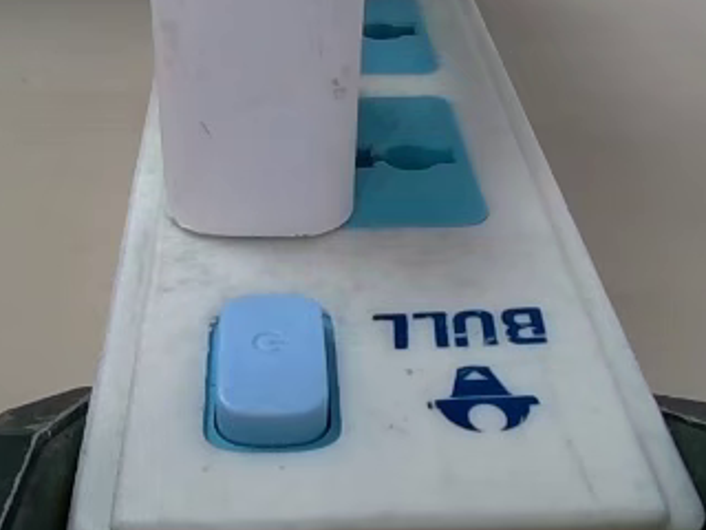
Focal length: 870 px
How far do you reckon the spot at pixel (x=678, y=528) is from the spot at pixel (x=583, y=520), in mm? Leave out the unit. 8
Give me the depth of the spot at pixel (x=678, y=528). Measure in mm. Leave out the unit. 74
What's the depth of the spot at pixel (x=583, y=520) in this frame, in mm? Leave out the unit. 73
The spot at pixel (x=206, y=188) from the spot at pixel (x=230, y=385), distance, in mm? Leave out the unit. 28
